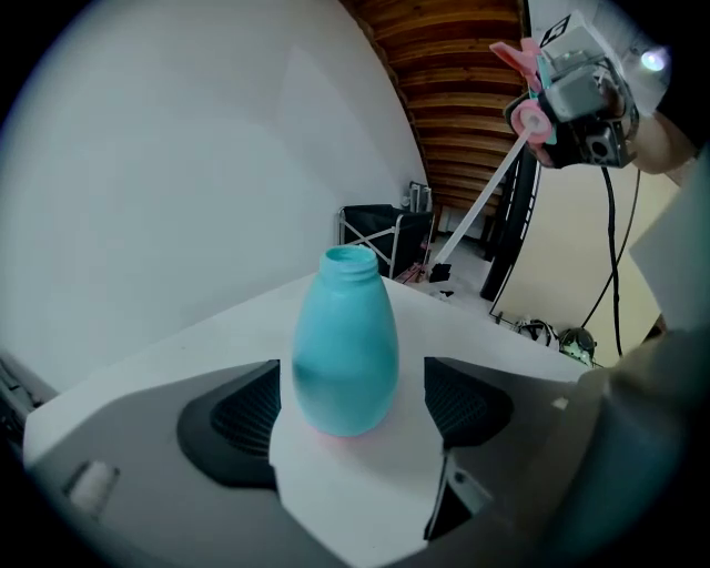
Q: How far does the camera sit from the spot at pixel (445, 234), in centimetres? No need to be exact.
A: 374cm
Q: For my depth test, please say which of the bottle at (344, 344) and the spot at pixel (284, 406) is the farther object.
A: The spot at pixel (284, 406)
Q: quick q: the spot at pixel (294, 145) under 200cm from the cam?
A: Yep
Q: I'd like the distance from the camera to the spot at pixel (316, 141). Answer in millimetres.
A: 876mm
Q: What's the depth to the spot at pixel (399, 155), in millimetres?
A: 1610mm
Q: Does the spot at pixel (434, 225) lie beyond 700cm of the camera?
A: Nope
